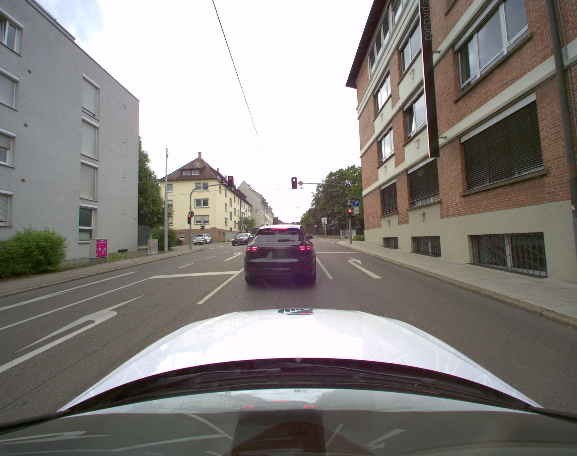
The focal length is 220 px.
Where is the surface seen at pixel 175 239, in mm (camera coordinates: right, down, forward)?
(-10214, 1110, 18868)

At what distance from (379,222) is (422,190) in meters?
5.65

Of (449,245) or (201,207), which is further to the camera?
(201,207)

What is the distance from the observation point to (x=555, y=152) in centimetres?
529

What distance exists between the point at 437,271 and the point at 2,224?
59.1 ft

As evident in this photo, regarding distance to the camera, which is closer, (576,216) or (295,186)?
(576,216)

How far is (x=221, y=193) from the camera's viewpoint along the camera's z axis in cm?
4088

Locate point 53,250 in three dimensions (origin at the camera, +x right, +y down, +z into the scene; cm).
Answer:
(-1010, 99, 913)

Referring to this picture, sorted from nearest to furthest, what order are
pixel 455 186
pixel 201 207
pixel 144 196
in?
1. pixel 455 186
2. pixel 144 196
3. pixel 201 207

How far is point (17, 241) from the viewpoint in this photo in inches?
333

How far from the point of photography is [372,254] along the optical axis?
38.6 feet

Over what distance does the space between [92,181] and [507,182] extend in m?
21.1

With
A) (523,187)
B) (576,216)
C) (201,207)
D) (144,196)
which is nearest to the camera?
(576,216)

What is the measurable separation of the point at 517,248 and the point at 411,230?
18.2 feet

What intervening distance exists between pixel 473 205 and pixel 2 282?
663 inches

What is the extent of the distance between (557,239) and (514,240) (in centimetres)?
119

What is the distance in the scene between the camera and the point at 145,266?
10.8 meters

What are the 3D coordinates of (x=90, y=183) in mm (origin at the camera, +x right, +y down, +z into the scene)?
(-13220, -2762, 14104)

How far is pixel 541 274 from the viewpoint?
19.1ft

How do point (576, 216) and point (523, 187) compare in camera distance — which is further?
point (523, 187)

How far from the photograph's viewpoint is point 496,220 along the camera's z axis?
22.5ft

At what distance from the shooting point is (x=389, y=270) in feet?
25.1

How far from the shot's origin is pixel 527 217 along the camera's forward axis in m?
5.96
